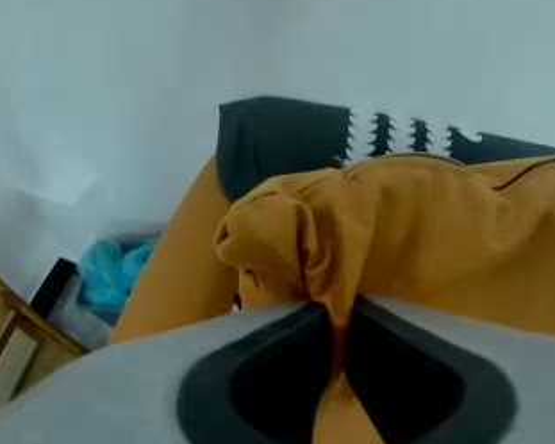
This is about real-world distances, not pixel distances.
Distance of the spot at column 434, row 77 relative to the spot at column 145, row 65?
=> ~0.485 meters
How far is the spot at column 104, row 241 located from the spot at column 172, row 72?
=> ~0.474 meters
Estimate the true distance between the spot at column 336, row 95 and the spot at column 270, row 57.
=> ~0.120 meters
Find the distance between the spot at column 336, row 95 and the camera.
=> ~0.387 meters
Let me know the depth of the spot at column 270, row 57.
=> ~0.362 meters
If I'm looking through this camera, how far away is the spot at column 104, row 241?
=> ~0.668 meters
